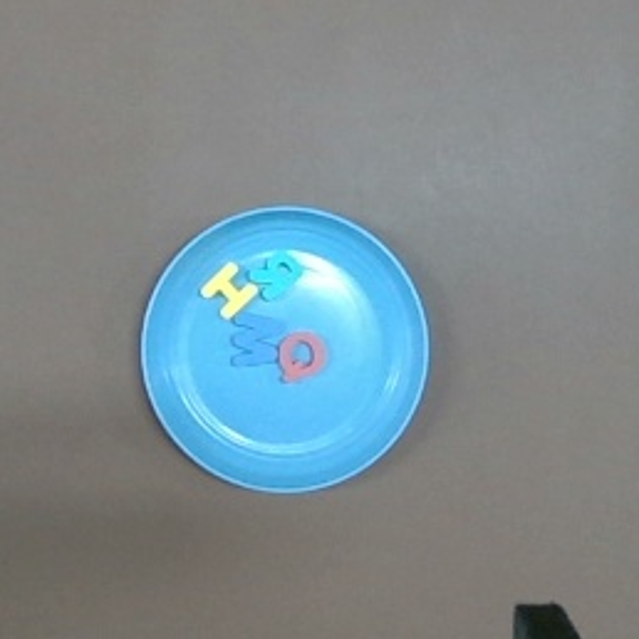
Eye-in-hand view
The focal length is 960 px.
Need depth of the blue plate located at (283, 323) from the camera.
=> 0.678 metres
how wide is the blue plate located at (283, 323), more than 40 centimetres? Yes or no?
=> no
